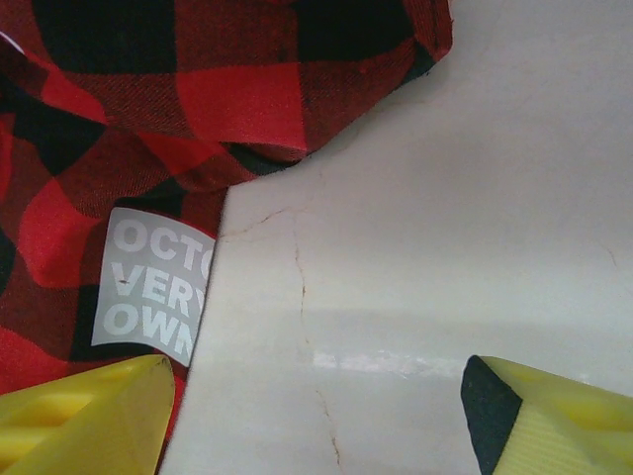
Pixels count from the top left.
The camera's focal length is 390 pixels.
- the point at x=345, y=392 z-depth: 16.8 centimetres
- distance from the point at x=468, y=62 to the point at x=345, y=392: 13.7 centimetres
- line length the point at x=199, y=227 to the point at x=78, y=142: 6.1 centimetres
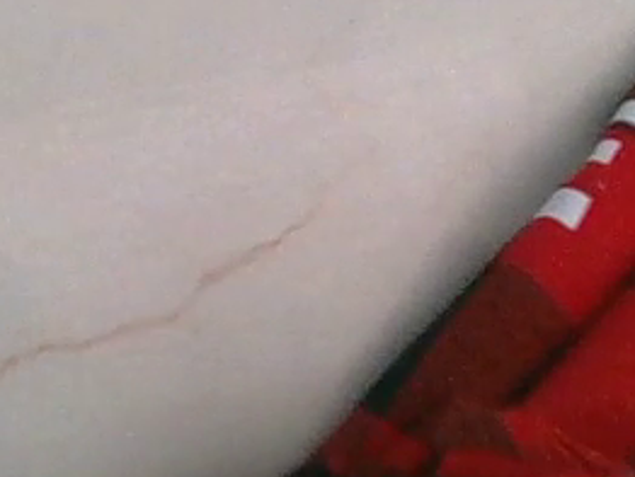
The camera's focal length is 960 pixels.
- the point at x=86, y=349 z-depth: 16.5 centimetres
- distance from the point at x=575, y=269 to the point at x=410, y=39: 5.6 centimetres
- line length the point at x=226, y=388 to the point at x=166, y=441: 1.5 centimetres
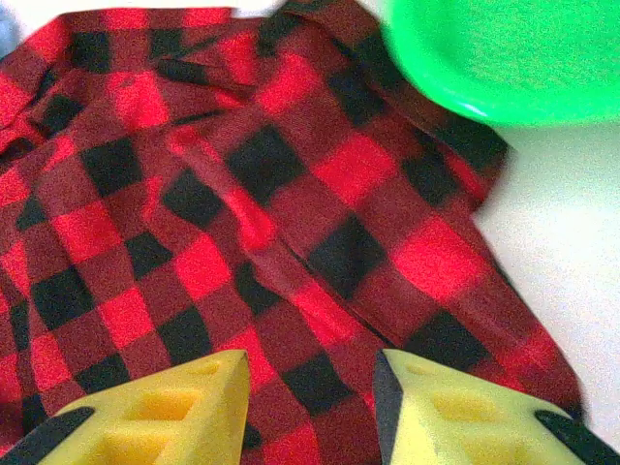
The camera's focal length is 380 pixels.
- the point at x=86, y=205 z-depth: 30.8 centimetres
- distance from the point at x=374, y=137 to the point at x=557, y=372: 16.0 centimetres
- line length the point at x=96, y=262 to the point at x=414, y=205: 25.4 centimetres
